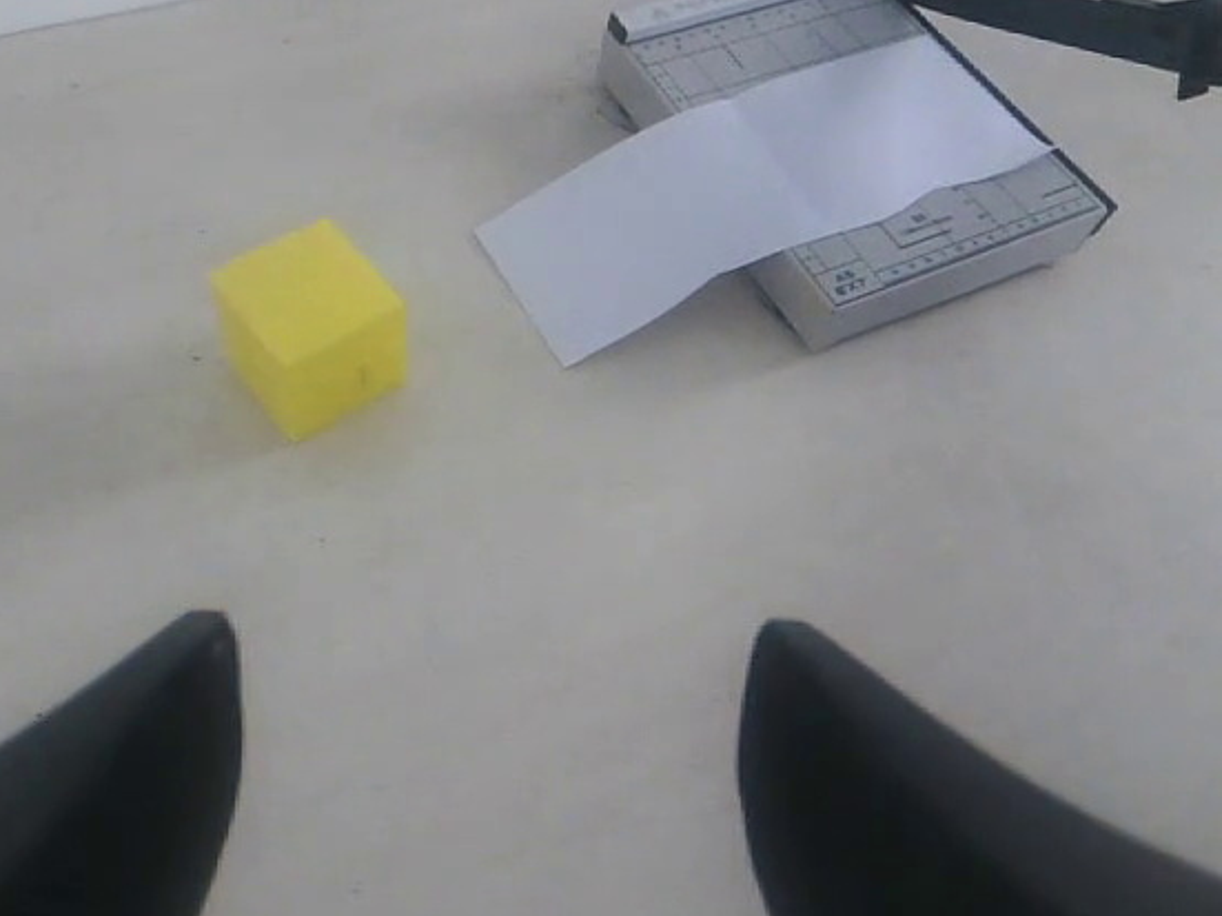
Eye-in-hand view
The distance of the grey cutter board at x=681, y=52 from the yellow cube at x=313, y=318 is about 11 in.
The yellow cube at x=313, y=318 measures 3 in across.
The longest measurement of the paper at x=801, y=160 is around 11 in.
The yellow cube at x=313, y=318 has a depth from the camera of 18 in.
